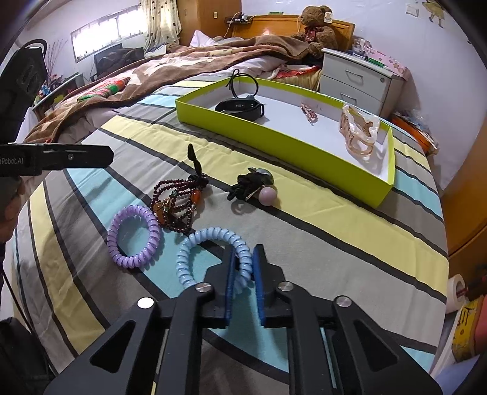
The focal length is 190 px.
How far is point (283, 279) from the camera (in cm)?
8.6
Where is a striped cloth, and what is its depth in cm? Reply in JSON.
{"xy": [384, 257], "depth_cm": 11.8}
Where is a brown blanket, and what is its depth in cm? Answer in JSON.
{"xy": [142, 85], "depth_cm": 55.0}
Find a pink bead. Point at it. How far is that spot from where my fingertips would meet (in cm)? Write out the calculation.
Where the fingertips would meet: at (243, 255), depth ≈ 12.9 cm
Pink bead: at (268, 194), depth ≈ 14.5 cm
Forward = object depth − fingertip depth = 14.5 − 12.9 = 1.6 cm
Right of the fingertips ≈ 1.9 cm
Down from the fingertips ≈ -4.4 cm
Distance = √(forward² + right² + down²) = √(1.6² + 1.9² + (-4.4)²) = 5.1 cm
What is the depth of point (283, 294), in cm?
7.2
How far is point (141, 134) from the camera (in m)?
0.232
